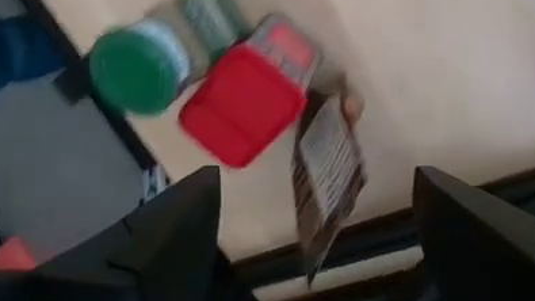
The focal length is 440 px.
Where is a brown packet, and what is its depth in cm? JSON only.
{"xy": [329, 178], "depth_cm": 22.2}
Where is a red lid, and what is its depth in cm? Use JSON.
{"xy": [248, 102], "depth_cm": 22.3}
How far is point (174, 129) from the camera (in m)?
0.340
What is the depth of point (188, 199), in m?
0.083
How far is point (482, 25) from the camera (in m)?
0.256
